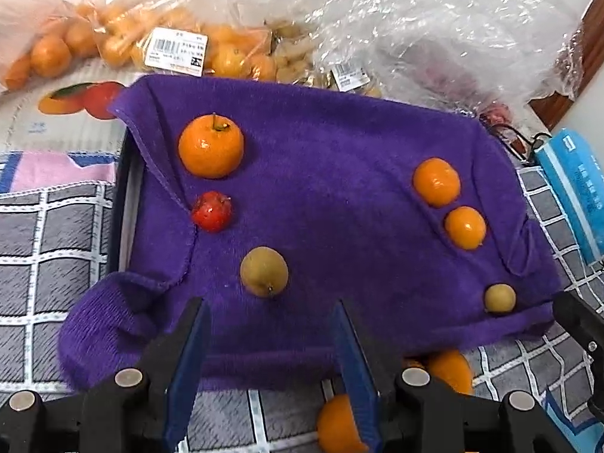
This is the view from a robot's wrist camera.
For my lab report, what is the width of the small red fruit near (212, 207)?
2.3 cm.

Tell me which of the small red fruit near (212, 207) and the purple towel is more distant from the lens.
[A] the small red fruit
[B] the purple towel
B

